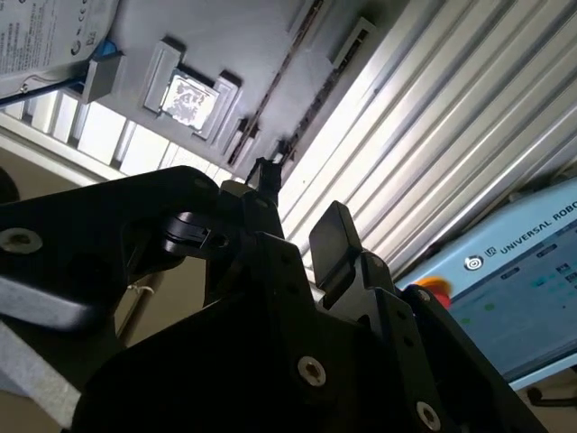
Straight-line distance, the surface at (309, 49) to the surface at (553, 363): 420 millimetres.
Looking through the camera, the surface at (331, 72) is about 268 millimetres away.
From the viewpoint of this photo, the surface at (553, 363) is 392 millimetres away.
